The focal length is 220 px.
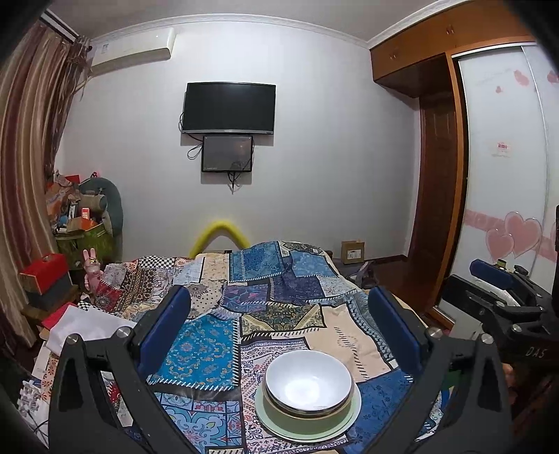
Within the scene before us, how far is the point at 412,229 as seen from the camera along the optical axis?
2.240 meters

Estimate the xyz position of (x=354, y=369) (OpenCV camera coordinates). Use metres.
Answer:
(0.168, 0.326, 0.385)

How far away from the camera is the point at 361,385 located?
13.11 inches

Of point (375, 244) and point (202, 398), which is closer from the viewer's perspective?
point (202, 398)

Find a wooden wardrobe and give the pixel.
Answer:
(443, 63)

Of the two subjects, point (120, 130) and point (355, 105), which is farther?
point (355, 105)

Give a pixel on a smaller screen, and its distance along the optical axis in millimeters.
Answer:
[227, 153], 1566 millimeters

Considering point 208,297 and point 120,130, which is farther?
point 120,130

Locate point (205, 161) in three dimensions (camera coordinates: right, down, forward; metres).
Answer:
(-0.575, -0.496, 1.540)

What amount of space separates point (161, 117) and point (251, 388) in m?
1.874

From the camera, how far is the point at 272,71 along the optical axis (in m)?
1.535

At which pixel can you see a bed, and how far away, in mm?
[279, 314], 587 mm

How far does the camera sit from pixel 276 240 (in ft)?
6.291

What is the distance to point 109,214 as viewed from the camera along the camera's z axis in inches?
51.81

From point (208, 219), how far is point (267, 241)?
21.44 inches

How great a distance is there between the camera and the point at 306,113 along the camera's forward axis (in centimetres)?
170.3

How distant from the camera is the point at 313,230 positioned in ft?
6.517

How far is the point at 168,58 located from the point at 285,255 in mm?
1941

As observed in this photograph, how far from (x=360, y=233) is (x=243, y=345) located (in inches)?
75.29

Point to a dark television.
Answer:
(228, 108)

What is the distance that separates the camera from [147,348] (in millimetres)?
68

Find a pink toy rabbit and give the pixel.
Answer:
(92, 269)
